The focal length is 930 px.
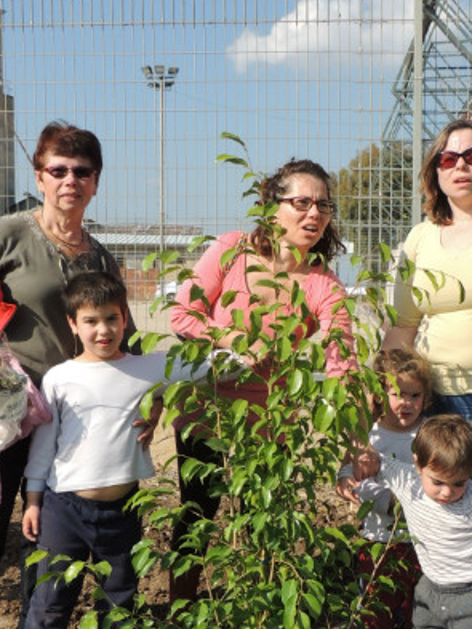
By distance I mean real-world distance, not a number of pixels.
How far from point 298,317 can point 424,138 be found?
121 inches

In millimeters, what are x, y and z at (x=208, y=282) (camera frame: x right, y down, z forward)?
(-82, -96, 2884)

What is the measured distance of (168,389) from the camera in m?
2.37

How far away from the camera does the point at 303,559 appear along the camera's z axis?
238 centimetres

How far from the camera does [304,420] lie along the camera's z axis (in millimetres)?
2366

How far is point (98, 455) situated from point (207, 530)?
44cm

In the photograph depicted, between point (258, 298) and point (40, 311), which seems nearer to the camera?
point (258, 298)

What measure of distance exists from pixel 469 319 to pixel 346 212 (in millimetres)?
2351

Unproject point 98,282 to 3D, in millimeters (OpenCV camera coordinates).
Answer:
(-399, -90, 2747)

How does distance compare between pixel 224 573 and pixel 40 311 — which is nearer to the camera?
pixel 224 573

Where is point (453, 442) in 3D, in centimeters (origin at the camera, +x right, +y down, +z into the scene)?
(58, 34, 247)

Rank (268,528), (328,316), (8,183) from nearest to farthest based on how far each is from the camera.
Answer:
(268,528), (328,316), (8,183)

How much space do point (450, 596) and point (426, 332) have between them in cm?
80

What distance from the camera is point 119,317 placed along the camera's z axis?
2788 mm

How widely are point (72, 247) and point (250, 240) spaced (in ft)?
1.98

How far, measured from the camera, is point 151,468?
2.85 metres

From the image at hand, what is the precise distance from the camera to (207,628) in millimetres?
2482

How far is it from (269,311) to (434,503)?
779 millimetres

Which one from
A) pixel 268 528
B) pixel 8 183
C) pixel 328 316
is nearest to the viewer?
pixel 268 528

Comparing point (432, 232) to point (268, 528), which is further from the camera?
point (432, 232)

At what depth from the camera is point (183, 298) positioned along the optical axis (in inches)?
104

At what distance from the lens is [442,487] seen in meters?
2.53

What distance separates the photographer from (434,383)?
2.88 m
